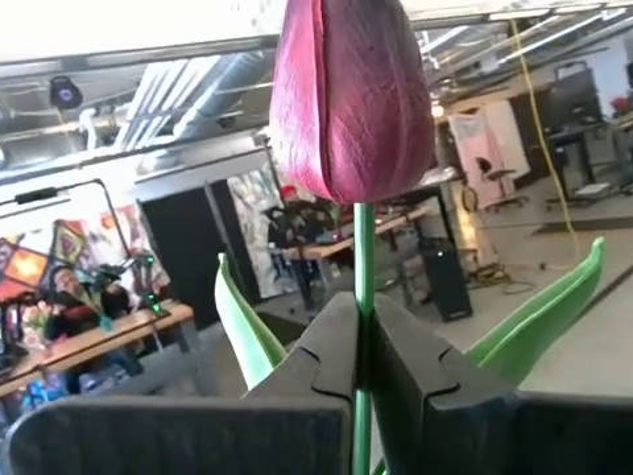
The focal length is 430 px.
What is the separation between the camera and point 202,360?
295.2cm

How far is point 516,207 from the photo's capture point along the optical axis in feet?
19.546

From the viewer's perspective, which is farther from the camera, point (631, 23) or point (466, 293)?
point (631, 23)

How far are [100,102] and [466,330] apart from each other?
4428 millimetres

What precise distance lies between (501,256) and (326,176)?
191.09 inches

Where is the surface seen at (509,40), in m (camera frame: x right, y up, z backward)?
(2.372, 2.421, -5.177)

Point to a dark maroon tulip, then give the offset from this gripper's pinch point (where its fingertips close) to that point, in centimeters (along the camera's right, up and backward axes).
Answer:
[348,91], offset (-0.6, 4.8, 2.6)

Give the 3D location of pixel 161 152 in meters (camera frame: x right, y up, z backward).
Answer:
(-1.862, 1.024, -5.170)

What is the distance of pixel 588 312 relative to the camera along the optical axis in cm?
285.9

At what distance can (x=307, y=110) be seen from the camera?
3.39 inches

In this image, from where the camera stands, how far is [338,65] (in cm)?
8.3

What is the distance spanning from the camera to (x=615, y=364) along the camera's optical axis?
222.9 centimetres

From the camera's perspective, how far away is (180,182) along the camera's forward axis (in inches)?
200.82

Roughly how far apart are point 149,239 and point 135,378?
2117 mm

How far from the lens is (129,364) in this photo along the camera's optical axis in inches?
116.27

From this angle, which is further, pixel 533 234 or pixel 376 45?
pixel 533 234

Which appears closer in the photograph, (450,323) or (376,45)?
(376,45)

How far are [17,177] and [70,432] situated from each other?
551.1cm
